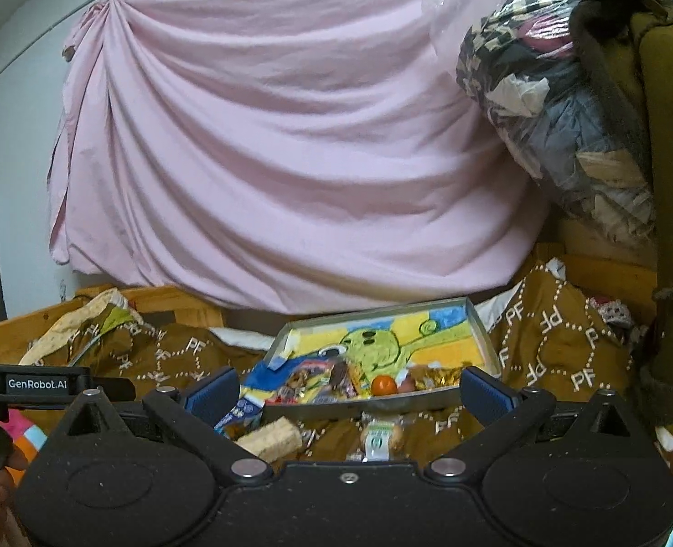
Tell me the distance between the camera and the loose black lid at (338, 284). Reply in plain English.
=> I can't find the loose black lid in this picture.
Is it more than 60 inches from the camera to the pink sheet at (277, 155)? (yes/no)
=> no
